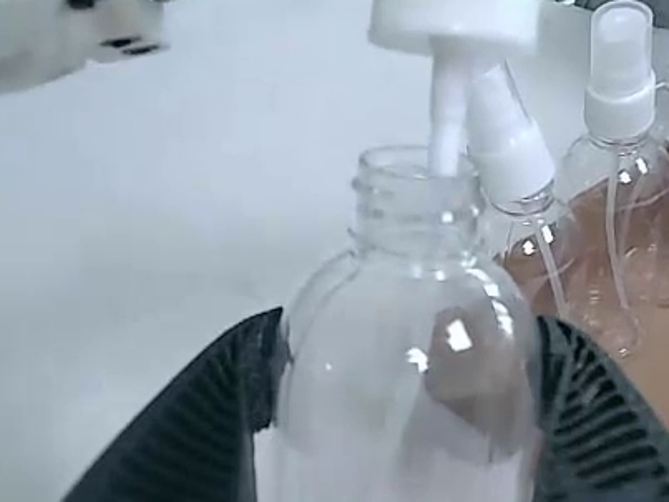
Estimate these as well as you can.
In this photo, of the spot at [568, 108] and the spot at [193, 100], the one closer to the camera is the spot at [568, 108].
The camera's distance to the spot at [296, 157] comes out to 0.47m.
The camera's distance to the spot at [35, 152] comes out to 0.51m.
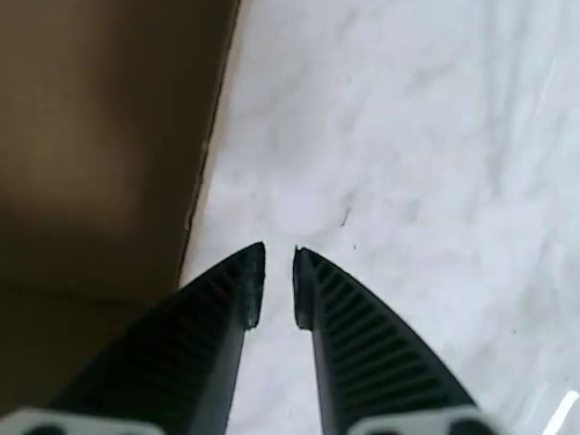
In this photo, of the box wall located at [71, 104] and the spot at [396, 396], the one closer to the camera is the spot at [396, 396].
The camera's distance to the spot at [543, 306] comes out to 0.17m.
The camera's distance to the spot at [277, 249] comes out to 0.16m.
